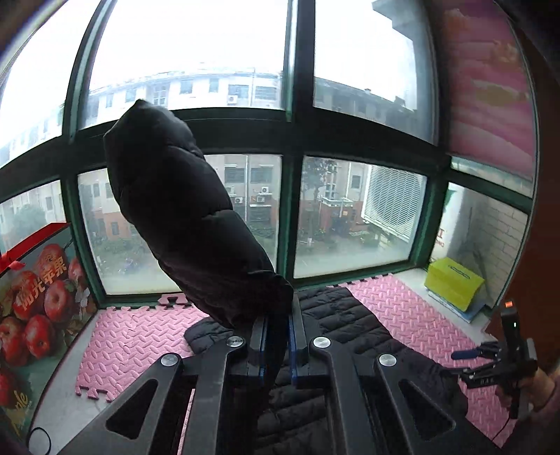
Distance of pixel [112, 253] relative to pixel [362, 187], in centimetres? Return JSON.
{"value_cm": 81.2}
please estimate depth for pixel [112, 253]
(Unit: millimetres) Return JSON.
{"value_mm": 492}
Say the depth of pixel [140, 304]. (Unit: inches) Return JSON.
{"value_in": 20.4}
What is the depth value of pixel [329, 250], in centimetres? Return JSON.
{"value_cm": 71.5}
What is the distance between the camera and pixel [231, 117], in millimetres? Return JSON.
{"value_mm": 428}
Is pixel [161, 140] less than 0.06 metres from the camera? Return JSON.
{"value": false}
